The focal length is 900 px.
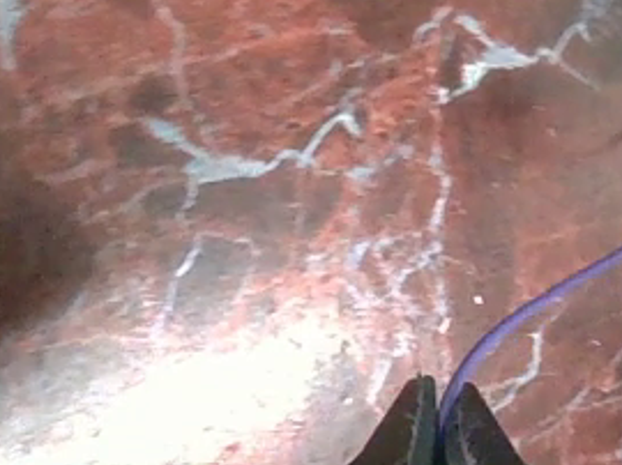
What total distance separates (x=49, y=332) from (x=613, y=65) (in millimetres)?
178

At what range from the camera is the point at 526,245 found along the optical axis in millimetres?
247

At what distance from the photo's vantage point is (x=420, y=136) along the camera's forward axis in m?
0.221

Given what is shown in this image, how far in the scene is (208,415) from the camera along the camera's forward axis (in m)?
0.194

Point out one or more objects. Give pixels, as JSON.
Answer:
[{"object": "single purple strand", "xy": [574, 281]}]

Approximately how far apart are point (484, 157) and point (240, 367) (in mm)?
86

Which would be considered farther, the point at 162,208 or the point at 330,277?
the point at 330,277

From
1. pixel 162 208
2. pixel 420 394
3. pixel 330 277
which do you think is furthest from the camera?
pixel 330 277

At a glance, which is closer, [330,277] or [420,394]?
[420,394]

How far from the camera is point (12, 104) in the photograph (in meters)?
0.168

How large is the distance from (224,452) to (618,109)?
0.156 m

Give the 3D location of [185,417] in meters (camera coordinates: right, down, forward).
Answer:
(-0.025, 0.039, 0.191)

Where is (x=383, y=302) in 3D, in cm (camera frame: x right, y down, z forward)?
(1.8, 1.7, 21.9)

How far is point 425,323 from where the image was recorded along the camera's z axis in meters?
0.227

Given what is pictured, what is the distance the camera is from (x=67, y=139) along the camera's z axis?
17.4 cm

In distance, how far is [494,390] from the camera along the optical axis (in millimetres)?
244

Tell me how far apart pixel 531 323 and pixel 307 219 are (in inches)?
3.26

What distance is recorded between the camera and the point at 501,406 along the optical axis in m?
0.245
